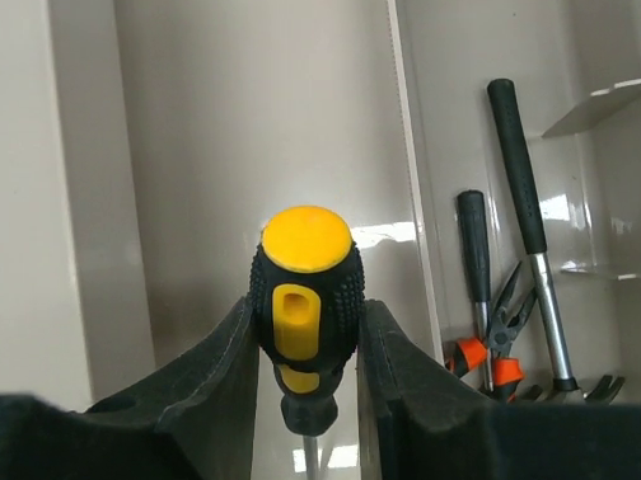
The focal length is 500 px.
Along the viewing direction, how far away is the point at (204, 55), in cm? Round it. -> About 28 centimetres
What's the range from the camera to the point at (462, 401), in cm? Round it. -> About 7 centimetres
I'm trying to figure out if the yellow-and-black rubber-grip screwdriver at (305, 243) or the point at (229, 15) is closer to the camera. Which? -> The yellow-and-black rubber-grip screwdriver at (305, 243)
